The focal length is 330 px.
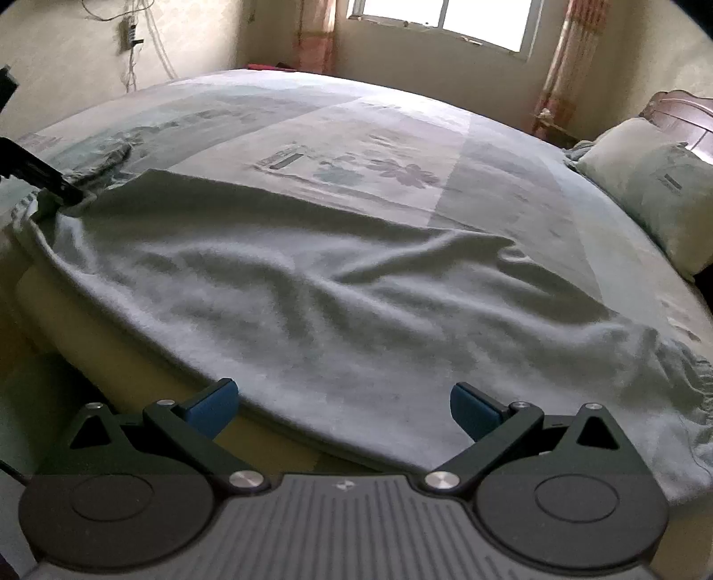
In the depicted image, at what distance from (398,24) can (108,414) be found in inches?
115.88

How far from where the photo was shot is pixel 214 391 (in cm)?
11.3

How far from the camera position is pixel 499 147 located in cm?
76.4

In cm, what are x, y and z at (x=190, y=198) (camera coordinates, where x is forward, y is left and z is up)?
(31.7, 16.5, 11.5)

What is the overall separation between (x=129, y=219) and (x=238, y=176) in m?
0.15

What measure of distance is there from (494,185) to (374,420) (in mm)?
485

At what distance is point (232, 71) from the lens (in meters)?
1.33

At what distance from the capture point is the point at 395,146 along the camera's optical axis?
569mm

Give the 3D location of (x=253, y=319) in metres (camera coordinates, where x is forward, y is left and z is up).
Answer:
(0.222, 0.062, -0.010)

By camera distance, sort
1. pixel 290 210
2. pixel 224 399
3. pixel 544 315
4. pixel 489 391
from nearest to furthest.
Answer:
pixel 224 399, pixel 489 391, pixel 544 315, pixel 290 210

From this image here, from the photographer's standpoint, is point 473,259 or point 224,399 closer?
point 224,399

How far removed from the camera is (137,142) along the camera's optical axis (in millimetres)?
467

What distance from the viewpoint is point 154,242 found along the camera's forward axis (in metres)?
0.27

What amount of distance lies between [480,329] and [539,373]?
0.06 metres

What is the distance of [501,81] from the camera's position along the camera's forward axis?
1.88 metres

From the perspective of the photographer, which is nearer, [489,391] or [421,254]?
[489,391]

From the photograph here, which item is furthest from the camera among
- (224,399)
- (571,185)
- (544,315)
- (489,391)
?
(571,185)

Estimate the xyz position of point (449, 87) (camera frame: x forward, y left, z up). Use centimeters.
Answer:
(205.8, -81.4, 167.5)

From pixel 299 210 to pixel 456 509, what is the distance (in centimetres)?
31.5

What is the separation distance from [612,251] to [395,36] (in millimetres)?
2541

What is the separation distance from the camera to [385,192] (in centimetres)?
41.1

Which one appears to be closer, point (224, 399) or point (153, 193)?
point (224, 399)

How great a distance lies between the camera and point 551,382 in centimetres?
21.0
